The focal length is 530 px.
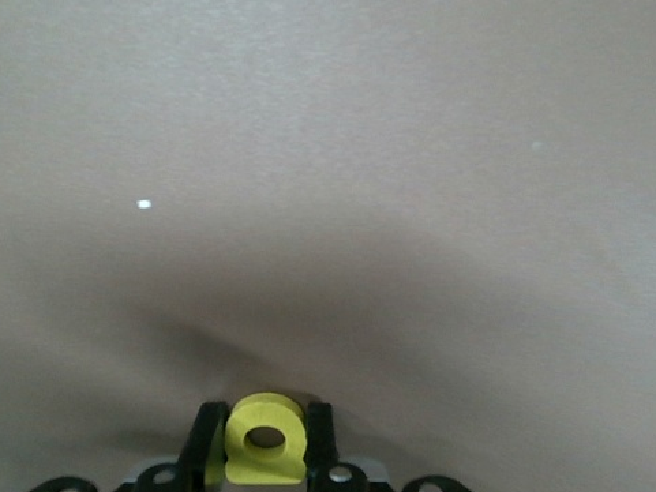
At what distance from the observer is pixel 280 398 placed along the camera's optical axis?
0.512 ft

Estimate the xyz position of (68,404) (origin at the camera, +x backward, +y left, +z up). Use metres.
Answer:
(-0.154, 0.077, -0.047)

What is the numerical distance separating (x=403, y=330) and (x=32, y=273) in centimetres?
10.9

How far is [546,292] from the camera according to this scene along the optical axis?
0.16 metres

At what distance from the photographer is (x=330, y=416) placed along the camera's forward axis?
0.15 m

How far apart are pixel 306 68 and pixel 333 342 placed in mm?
79

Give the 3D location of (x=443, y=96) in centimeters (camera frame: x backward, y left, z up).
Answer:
(-14.9, -3.2, 4.2)

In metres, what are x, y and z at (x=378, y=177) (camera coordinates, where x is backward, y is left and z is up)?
(-0.151, -0.014, 0.019)

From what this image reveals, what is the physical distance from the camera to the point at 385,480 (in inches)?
6.36

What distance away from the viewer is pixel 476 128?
15.1 cm

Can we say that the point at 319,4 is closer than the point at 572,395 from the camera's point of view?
Yes

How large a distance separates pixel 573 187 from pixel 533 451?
3.22 inches

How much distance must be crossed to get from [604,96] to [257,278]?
0.367ft

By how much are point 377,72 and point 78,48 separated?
0.08 metres

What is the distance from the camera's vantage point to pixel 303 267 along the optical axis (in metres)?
0.15

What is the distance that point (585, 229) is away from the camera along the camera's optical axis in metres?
0.16

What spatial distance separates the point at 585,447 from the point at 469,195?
0.287 ft

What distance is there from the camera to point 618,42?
15.1 centimetres

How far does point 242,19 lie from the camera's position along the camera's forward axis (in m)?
0.14

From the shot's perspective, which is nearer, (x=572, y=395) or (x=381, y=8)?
(x=381, y=8)
